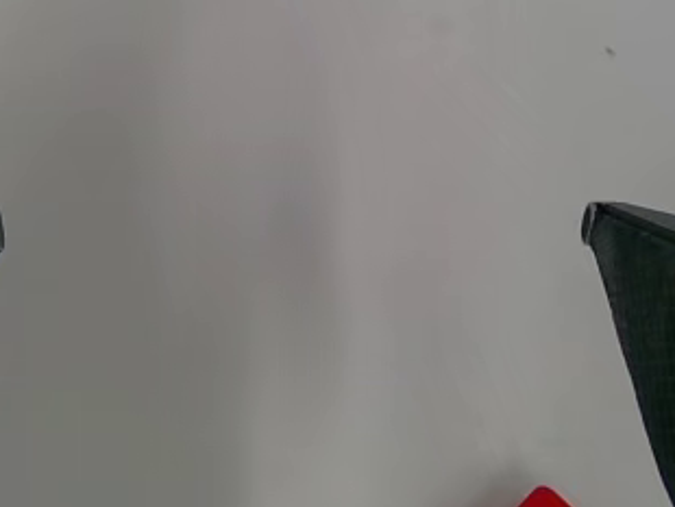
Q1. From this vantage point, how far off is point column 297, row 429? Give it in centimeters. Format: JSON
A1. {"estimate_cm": 19.9}

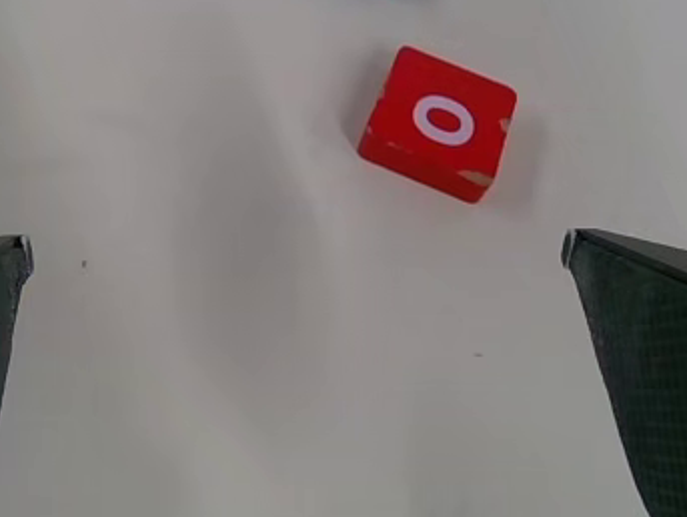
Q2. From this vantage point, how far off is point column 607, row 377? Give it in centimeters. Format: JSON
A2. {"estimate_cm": 10.1}

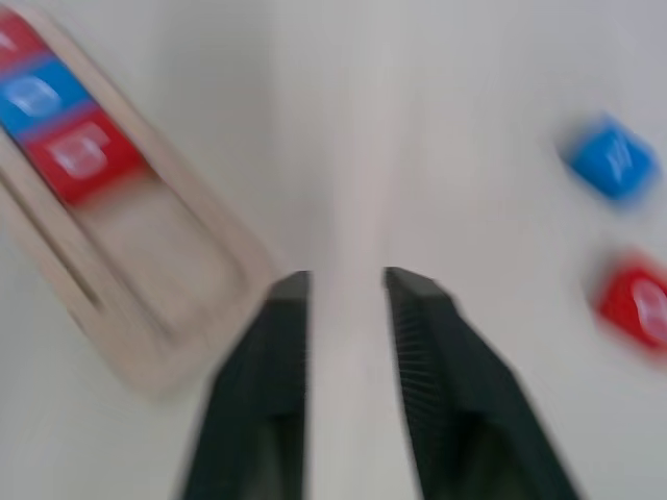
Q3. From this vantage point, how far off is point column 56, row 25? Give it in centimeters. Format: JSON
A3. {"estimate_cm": 18.8}

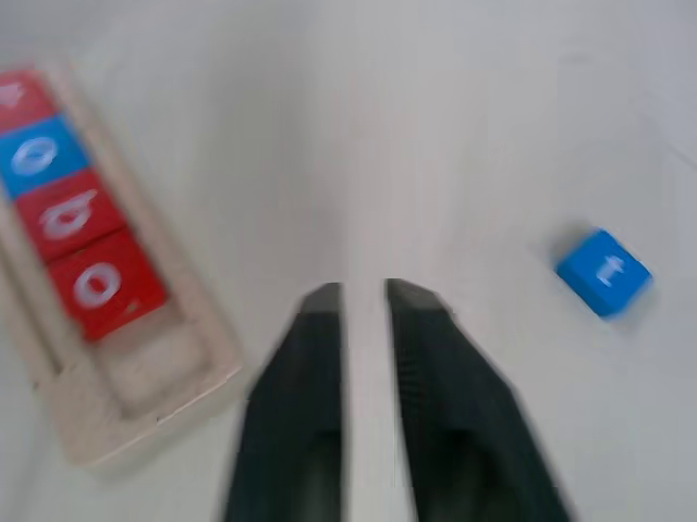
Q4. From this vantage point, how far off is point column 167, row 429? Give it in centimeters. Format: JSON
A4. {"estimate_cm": 14.6}

